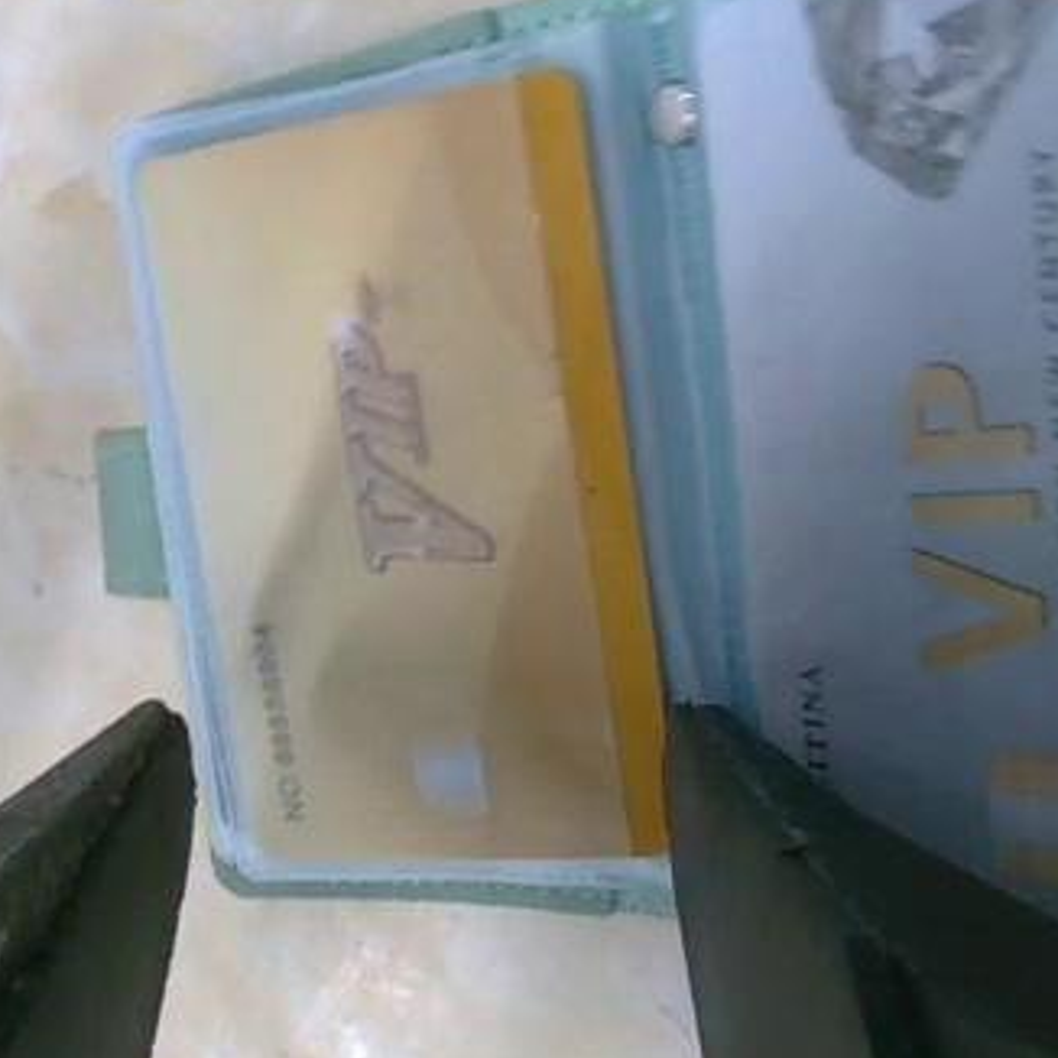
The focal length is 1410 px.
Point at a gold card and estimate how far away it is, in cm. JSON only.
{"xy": [371, 241], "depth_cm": 15.6}
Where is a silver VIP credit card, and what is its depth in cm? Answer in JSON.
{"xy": [1030, 102], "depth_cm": 11.3}
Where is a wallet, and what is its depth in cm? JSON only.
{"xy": [952, 329], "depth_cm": 12.1}
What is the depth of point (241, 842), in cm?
17.8
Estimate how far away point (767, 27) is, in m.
0.129
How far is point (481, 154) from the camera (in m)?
0.148
